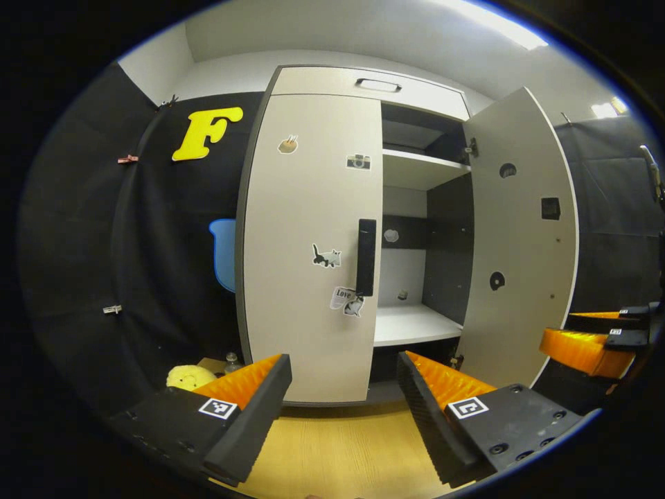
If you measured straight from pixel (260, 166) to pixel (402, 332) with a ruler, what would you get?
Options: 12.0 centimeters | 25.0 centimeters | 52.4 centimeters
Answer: 52.4 centimeters
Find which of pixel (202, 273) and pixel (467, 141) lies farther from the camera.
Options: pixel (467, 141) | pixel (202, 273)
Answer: pixel (202, 273)
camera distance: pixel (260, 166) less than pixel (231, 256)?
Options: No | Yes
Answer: Yes
